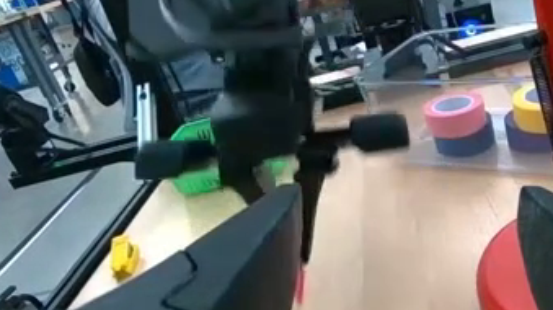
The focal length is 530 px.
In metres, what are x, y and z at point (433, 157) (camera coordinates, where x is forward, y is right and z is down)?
(0.510, 0.156, 0.003)

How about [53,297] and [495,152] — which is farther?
[53,297]

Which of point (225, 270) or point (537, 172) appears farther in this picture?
point (537, 172)

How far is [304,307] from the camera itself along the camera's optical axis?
400 millimetres

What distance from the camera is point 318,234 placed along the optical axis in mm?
480

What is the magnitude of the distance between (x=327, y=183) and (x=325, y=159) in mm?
202

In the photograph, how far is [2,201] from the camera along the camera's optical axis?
362.1cm

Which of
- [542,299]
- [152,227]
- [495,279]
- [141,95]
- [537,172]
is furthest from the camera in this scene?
[141,95]

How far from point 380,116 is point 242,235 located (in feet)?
0.950

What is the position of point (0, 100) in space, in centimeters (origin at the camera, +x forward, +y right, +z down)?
(87.1, -40.9, -8.5)

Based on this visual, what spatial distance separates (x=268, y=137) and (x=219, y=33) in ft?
0.224

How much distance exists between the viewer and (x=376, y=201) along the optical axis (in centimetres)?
49.8

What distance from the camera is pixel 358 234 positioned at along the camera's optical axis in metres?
0.458

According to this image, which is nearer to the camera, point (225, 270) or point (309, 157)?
point (225, 270)

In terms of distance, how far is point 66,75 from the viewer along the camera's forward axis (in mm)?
4136

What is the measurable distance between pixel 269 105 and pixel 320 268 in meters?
0.172

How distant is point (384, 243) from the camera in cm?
43.2

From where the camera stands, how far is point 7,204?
3529 mm

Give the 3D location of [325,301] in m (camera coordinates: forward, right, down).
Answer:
(0.396, 0.038, 0.107)

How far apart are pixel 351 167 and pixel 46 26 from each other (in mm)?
3925

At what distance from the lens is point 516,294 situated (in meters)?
0.300

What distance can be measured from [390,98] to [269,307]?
0.450 m

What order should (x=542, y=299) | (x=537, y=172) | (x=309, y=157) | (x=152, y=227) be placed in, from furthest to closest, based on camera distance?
1. (x=152, y=227)
2. (x=537, y=172)
3. (x=309, y=157)
4. (x=542, y=299)
